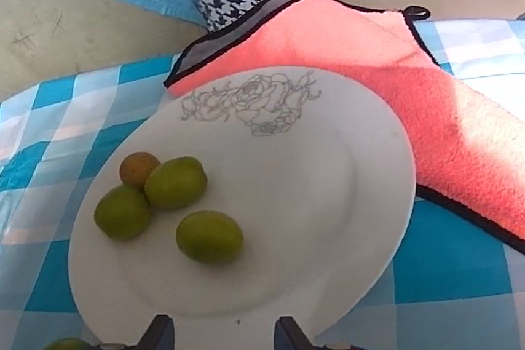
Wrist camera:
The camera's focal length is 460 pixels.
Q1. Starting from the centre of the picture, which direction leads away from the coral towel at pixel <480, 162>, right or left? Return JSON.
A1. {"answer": "left"}

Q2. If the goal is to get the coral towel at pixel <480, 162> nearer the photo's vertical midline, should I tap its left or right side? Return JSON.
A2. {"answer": "right"}

